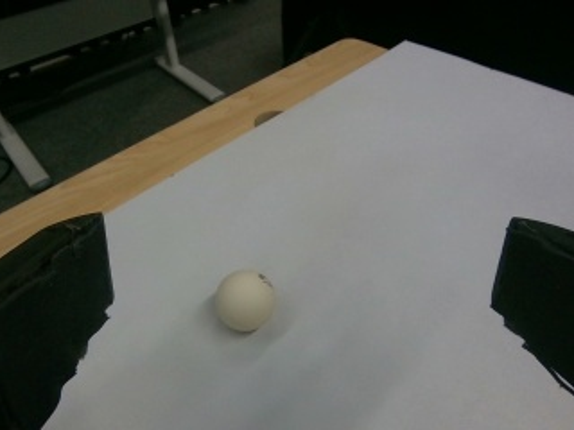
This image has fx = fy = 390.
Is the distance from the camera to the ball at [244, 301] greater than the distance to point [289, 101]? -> no
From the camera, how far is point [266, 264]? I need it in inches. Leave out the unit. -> 11.8
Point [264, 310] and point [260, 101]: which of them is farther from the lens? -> point [260, 101]
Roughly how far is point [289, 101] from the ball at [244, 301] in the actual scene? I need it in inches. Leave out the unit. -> 12.6
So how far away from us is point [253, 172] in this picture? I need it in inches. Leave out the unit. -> 14.6
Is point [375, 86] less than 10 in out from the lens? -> no
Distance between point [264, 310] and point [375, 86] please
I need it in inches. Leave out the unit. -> 13.3
